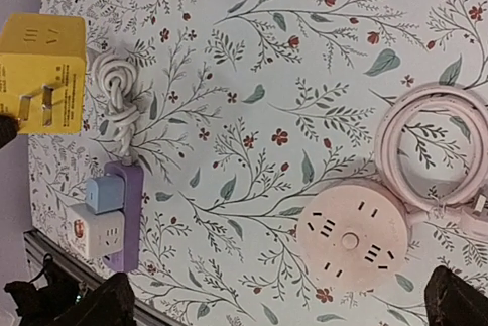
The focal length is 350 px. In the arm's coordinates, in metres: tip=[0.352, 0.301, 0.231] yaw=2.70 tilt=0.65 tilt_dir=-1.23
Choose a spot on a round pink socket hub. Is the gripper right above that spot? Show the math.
Round pink socket hub: at (351, 229)
Spot straight below the gripper: (393, 180)
Gap right in the image ≈ -0.032 m
Gap up in the image ≈ -0.042 m
Image right, in the arm's axes = (cos(yaw), sin(yaw)) = (cos(2.70), sin(2.70)) = (-0.904, 0.427)
Image up, in the arm's axes = (-sin(yaw), cos(yaw)) = (-0.427, -0.904)
Move = gap right · image right + gap up · image up = -0.032 · (-0.904, 0.427) + (-0.042) · (-0.427, -0.904) = (0.047, 0.024) m
Target = tip + move = (0.352, 0.301) + (0.047, 0.024) = (0.399, 0.325) m
Length of the move = √(0.047² + 0.024²) = 0.053 m
Lined up (within 0.02 m)? 0.053 ≥ 0.02, so no
